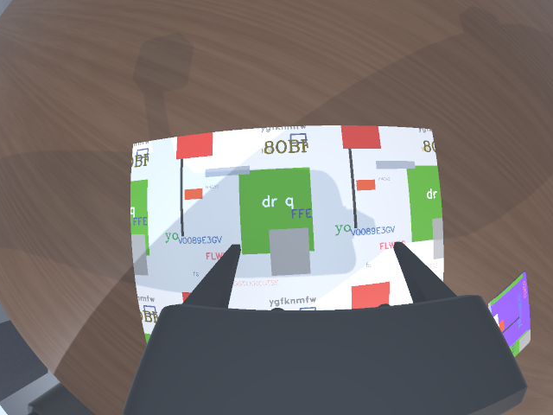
Question: How much more must the gripper move forward for its fingers to be level with the spot at (524, 63)?
Answer: Counting only the direction the gripper points, the spot at (524, 63) is ahead of the jaw tips by 12.5 cm.

Question: How much more must the gripper move forward for its fingers to be level with the sheet of paper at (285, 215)?
Answer: Counting only the direction the gripper points, the sheet of paper is ahead of the jaw tips by 2.1 cm.

Question: How much more must the gripper move forward for its fingers to be level with the spot at (165, 166)?
Answer: Counting only the direction the gripper points, the spot at (165, 166) is ahead of the jaw tips by 3.6 cm.

Question: How much more must the gripper move forward for its fingers to be level with the spot at (163, 142)?
Answer: Counting only the direction the gripper points, the spot at (163, 142) is ahead of the jaw tips by 4.5 cm.

Question: Is the gripper lined up with the sheet of paper to within 3 cm? Answer yes or no.
Answer: yes

Question: Find: distance between gripper tips and the card.
Answer: The gap between the jaw tips and the card is about 19.4 cm.

Question: Find how much the spot at (524, 63) is above or below the end effector axis, per the wrist camera.
Answer: Looking through the wrist camera, the vertical separation between the gripper's forward line and the spot at (524, 63) is 14.1 cm up.

Question: right of the claw: the spot at (163, 142)? Answer yes or no.
Answer: no

